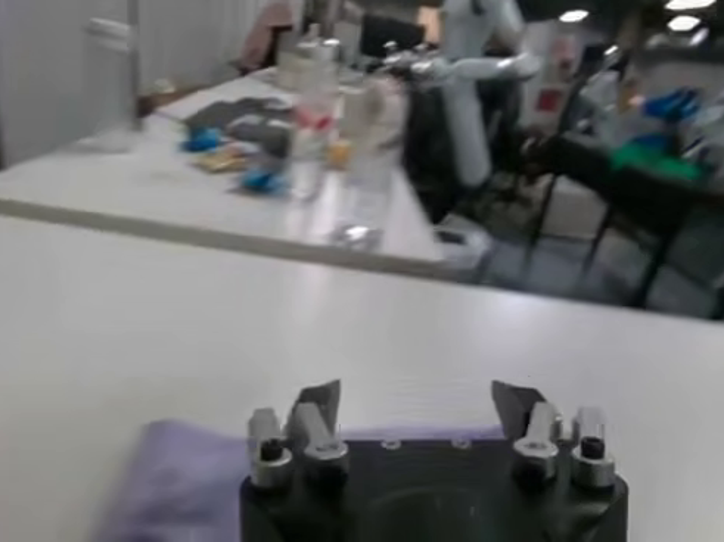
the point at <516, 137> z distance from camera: 138.7 inches
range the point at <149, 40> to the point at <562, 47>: 140.3 inches
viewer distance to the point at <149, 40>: 109.7 inches
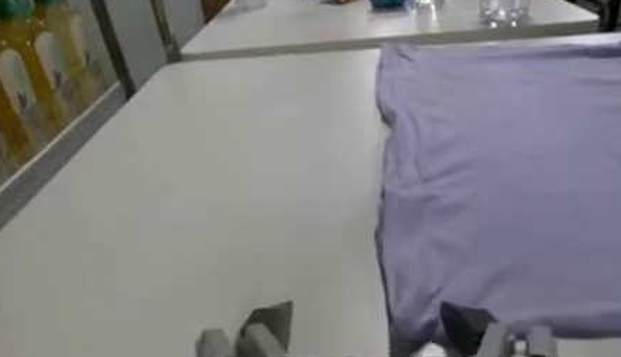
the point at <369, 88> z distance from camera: 19.1 inches
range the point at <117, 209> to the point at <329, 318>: 7.5 inches
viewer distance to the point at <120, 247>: 11.9 inches
